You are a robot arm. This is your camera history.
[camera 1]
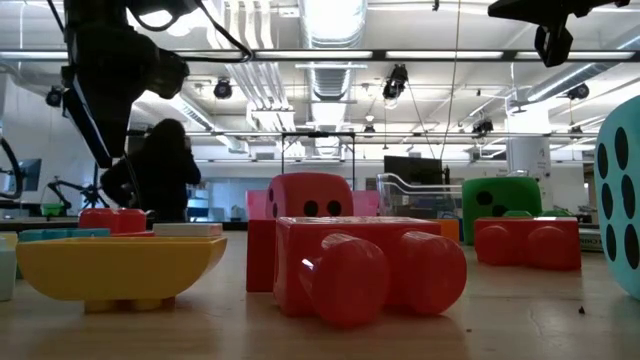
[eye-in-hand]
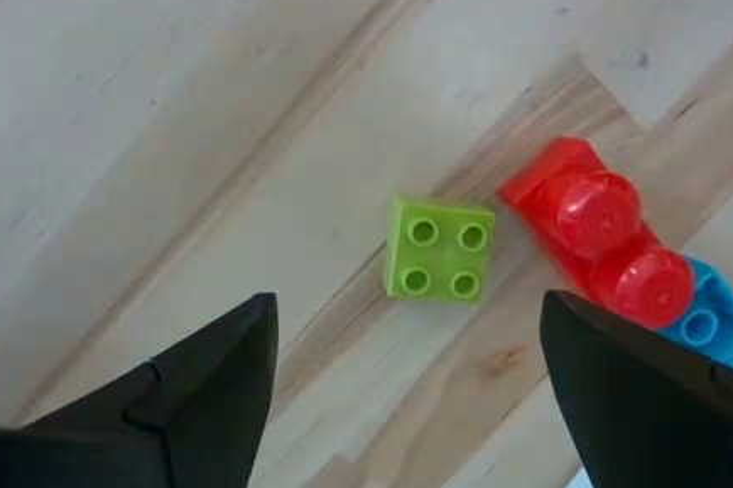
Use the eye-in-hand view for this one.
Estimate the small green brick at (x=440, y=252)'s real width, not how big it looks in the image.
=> It measures about 34 mm.
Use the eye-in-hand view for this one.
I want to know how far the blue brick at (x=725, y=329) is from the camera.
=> That's 192 mm.
